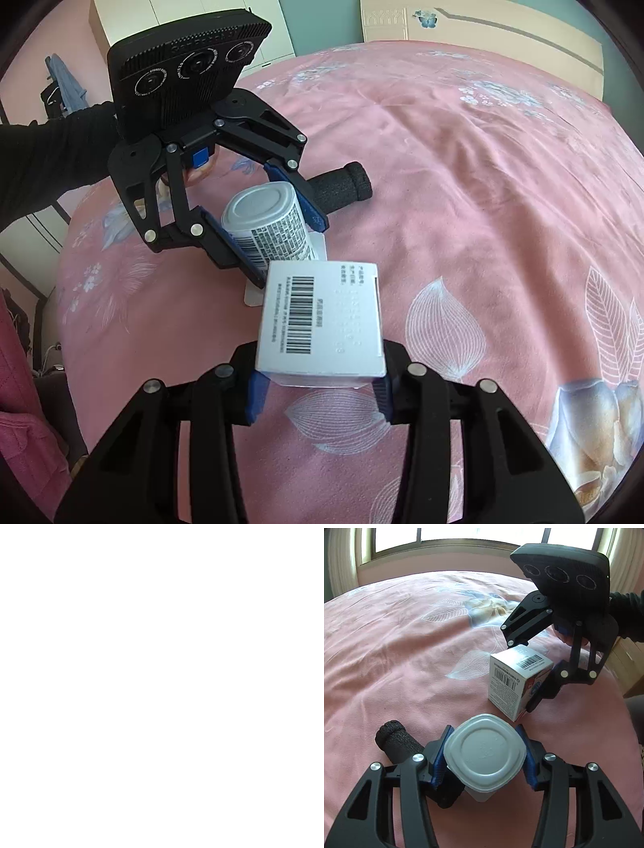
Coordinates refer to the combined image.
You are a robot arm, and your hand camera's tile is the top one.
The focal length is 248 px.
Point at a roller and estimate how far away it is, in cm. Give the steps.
Pixel: (342, 187)
Edge pixels: (333, 169), (347, 206)
Apparent span = √((347 - 333)² + (206 - 169)²) = 40 px
Real span ≈ 3.0 cm
Distance = focal length · real span / apparent span = 248 · 3.0 / 40 = 18.6 cm
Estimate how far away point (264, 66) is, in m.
1.717
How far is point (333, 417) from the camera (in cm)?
10.7
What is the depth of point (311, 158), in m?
0.254
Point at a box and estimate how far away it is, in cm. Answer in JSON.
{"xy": [322, 318], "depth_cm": 8.2}
